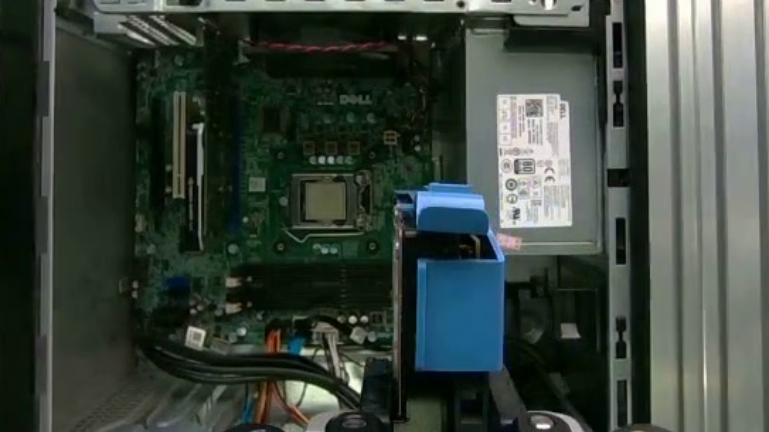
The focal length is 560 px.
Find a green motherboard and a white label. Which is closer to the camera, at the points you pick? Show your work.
Green motherboard: at (274, 165), depth ≈ 45.8 cm
White label: at (533, 122), depth ≈ 32.6 cm
Depths: 32.6 < 45.8
Closer: white label
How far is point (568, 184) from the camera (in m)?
0.325
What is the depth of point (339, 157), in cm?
45.4
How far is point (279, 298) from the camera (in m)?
0.451
